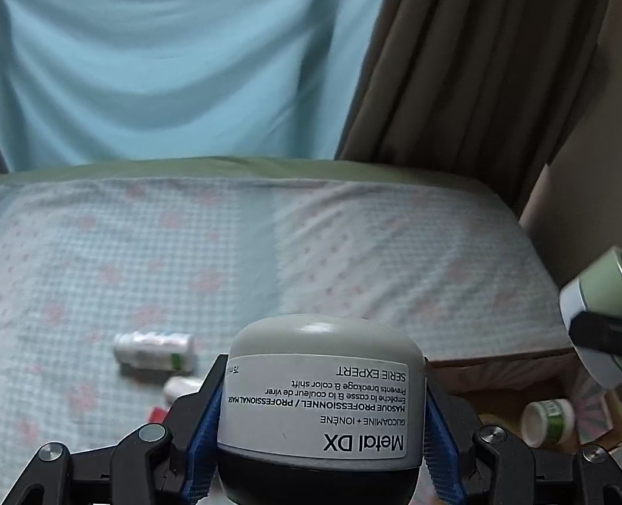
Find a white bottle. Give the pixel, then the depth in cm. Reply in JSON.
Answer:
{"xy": [154, 351], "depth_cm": 42.6}

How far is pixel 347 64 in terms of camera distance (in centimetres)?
82.1

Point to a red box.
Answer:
(157, 414)

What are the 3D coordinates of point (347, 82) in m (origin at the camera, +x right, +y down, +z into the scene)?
(0.090, -0.443, 0.858)

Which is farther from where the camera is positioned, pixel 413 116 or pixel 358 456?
pixel 413 116

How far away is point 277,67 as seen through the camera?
815mm

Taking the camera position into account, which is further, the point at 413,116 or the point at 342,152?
the point at 342,152

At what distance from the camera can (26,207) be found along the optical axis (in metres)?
0.602

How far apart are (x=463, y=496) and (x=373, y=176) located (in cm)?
80.1

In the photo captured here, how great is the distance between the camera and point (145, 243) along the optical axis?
1.945 feet

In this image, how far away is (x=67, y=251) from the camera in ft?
1.805

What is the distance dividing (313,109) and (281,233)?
0.432 m

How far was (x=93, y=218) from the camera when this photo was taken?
612 mm

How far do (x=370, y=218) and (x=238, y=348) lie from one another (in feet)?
2.129

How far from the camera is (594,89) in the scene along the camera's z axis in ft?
2.174

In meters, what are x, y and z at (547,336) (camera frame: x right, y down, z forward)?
(0.460, 0.156, 0.575)

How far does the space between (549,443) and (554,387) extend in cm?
13.9

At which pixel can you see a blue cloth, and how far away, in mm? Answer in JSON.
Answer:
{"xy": [159, 41], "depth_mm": 721}

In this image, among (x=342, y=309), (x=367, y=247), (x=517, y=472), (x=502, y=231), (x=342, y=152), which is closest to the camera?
(x=517, y=472)

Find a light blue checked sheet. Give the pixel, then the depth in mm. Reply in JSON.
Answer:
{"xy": [29, 295], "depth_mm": 474}

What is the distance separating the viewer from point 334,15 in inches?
28.73
